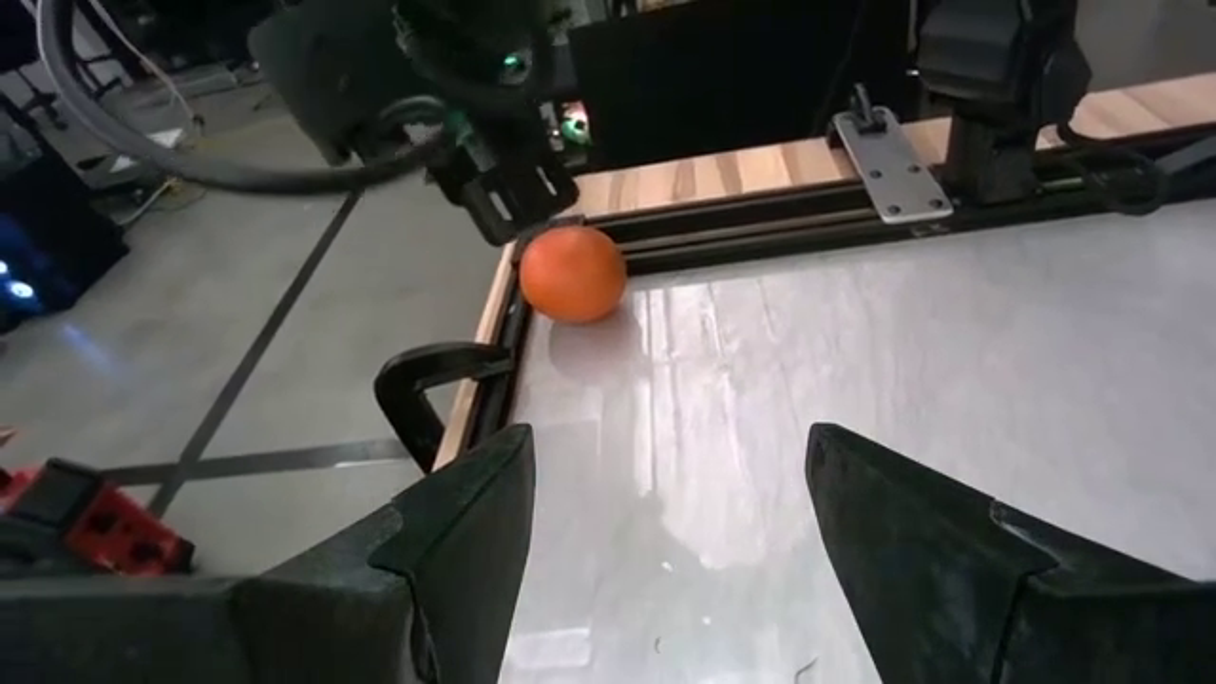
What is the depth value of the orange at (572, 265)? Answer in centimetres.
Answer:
43.5 centimetres.
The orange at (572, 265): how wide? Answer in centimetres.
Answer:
7.7 centimetres.
